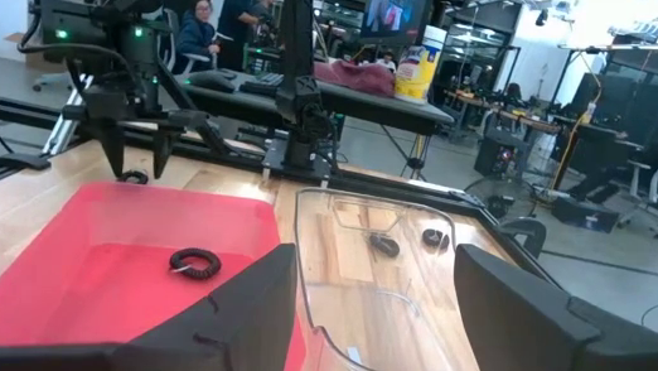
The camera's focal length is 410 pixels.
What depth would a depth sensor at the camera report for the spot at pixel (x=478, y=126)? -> ~489.2 centimeters
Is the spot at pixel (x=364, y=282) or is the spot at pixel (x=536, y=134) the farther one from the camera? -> the spot at pixel (x=536, y=134)
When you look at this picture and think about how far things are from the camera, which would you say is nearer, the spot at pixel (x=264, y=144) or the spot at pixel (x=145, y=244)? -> the spot at pixel (x=145, y=244)
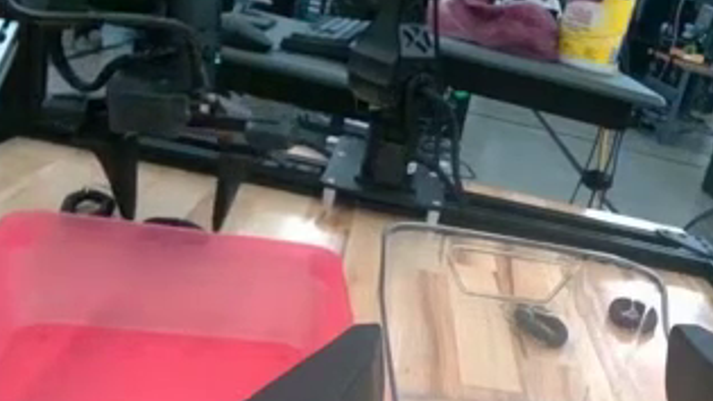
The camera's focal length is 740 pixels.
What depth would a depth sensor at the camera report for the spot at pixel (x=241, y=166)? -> ~58.9 centimeters
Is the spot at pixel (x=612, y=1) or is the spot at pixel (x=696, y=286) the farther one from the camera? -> the spot at pixel (x=612, y=1)
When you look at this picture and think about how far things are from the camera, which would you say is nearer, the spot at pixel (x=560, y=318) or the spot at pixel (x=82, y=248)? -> the spot at pixel (x=82, y=248)
